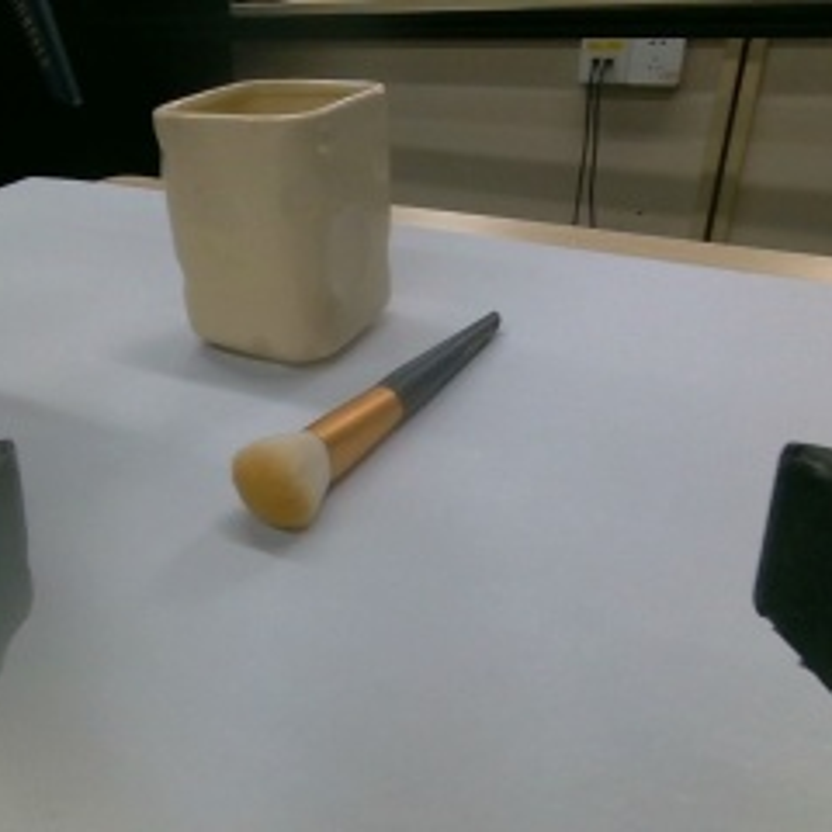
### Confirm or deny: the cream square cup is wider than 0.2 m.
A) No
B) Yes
A

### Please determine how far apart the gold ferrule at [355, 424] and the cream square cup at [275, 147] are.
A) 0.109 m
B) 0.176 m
A

